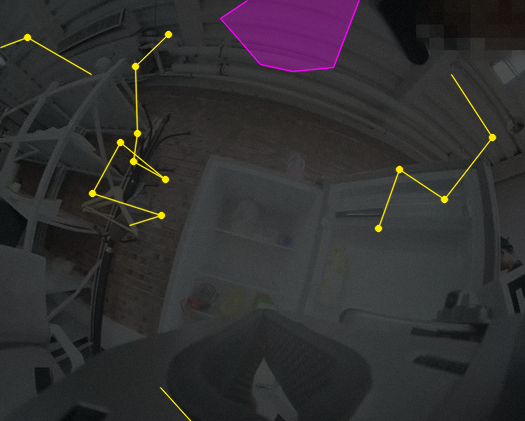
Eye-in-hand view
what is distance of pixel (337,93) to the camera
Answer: 128.0 cm
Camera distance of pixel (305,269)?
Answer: 60.2 cm
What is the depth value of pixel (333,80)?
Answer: 116.7 cm
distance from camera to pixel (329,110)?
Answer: 149.1 cm
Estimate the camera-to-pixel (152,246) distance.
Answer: 109.3 cm
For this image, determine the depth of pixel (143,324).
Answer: 92.6 cm
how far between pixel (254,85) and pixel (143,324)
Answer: 219.4 cm
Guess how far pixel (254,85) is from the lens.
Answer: 140.1 cm
